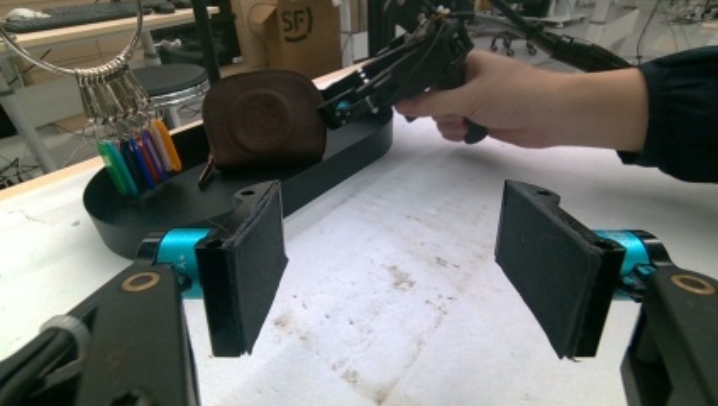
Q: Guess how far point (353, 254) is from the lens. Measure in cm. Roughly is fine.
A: Around 25 cm.
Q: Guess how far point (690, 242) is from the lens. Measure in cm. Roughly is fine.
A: Around 25 cm.
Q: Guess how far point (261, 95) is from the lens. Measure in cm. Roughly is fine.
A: Around 31 cm.
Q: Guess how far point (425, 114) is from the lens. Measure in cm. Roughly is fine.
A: Around 31 cm.
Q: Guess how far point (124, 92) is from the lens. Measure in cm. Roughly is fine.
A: Around 26 cm.
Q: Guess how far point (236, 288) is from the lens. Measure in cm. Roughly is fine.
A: Around 8 cm.
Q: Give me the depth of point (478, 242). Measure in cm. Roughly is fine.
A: Around 26 cm.
